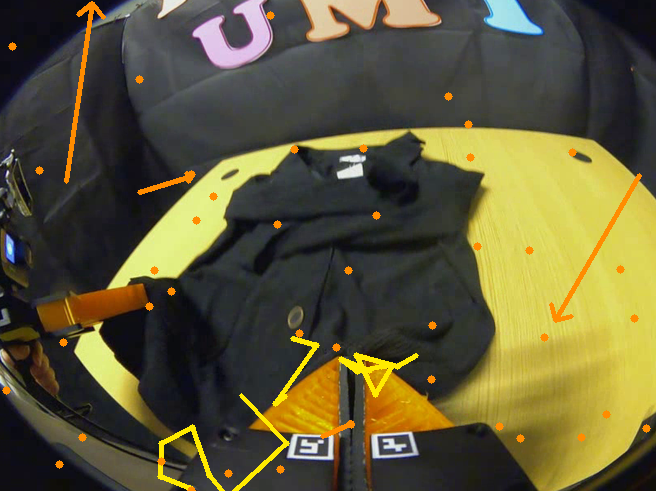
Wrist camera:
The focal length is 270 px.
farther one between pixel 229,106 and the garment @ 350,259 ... Pixel 229,106.
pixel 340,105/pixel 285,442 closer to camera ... Pixel 285,442.
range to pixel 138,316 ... 204 millimeters.
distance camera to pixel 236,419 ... 175 millimeters.
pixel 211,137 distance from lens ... 882 millimeters.
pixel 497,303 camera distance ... 204 millimeters.
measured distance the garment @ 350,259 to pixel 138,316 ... 236 millimeters.
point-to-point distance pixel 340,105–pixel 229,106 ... 384 millimeters.
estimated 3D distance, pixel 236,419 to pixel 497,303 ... 262 millimeters.
